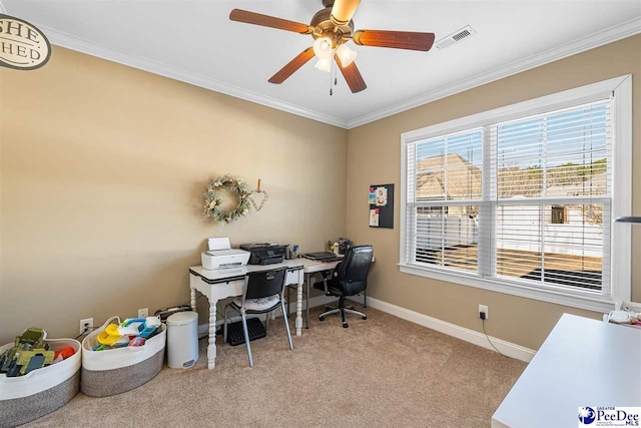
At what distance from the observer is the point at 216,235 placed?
9.76ft

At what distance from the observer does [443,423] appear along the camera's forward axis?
1.71 metres

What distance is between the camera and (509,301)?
2518 millimetres

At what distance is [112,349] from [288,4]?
8.83 feet

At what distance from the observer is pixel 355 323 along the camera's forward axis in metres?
3.21

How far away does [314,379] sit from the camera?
2148 mm

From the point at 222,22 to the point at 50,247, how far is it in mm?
2185

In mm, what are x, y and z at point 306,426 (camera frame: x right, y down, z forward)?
(-83, 1309, 1683)

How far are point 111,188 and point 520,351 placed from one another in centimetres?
388

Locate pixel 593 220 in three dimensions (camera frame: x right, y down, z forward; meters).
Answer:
(2.13, 0.05, 2.13)

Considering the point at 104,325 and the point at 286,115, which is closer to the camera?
the point at 104,325

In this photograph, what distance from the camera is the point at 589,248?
2.14 m

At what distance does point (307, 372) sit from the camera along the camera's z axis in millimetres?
2238

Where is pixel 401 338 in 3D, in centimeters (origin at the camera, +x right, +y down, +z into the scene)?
(84, 129, 284)

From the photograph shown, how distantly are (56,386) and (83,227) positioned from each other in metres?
1.16

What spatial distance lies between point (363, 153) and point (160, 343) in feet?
10.5

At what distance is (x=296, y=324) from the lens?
2.88 m

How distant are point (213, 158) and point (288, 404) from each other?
93.2 inches

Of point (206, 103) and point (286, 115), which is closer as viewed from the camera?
point (206, 103)

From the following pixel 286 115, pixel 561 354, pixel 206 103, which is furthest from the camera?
pixel 286 115

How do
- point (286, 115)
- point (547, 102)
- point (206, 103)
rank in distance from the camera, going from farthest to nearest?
point (286, 115) > point (206, 103) > point (547, 102)

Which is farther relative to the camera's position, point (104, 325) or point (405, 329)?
point (405, 329)

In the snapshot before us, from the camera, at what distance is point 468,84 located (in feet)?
9.11
